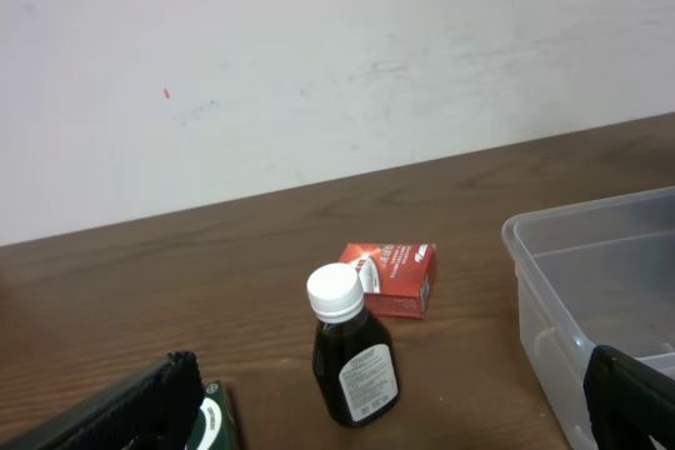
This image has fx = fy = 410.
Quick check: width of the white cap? approximately 29 mm
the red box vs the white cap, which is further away the red box
